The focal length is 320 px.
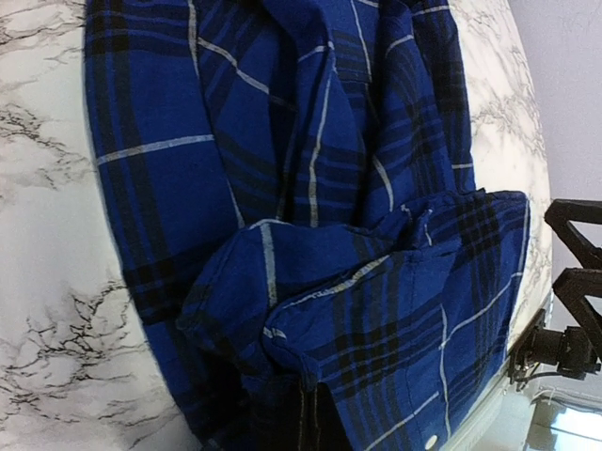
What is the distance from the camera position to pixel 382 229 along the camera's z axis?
16.2 cm

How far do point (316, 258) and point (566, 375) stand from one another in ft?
1.744

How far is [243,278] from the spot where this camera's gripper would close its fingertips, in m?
0.049

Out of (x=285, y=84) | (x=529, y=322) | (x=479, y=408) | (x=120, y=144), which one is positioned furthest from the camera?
(x=529, y=322)

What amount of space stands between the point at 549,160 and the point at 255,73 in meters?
0.677

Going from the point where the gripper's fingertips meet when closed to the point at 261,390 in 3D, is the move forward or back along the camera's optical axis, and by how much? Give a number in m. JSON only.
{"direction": "forward", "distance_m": 0.020}

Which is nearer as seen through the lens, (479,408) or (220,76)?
(220,76)

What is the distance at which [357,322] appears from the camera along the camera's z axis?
0.454 ft

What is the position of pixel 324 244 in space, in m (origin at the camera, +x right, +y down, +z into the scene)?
(0.007, 0.005, 0.127)

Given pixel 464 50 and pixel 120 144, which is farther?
pixel 464 50

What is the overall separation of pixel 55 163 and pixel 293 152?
0.357 feet

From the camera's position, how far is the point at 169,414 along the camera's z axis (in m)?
0.127

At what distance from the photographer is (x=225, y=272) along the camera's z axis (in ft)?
0.363

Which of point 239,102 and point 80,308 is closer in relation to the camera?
point 80,308

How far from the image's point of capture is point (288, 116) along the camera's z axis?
15.6 cm

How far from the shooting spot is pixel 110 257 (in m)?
0.115

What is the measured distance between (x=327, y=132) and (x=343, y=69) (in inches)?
2.21

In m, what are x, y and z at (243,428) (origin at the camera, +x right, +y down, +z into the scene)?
(-0.032, 0.099, 0.136)

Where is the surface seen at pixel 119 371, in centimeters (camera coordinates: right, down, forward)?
(-8.3, 6.2, 11.6)

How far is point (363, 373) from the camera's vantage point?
146mm

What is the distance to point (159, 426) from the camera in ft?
0.407

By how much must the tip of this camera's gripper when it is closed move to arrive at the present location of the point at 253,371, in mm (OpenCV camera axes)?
(-22, 1, 21)

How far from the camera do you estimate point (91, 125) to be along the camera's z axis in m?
0.098

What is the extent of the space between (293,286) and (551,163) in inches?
27.10

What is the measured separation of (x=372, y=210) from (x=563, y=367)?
1.625 ft

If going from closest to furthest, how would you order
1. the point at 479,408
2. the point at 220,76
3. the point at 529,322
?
the point at 220,76, the point at 479,408, the point at 529,322

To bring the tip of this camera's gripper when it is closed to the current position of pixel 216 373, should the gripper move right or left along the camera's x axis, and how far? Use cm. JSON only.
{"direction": "left", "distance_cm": 4.2}
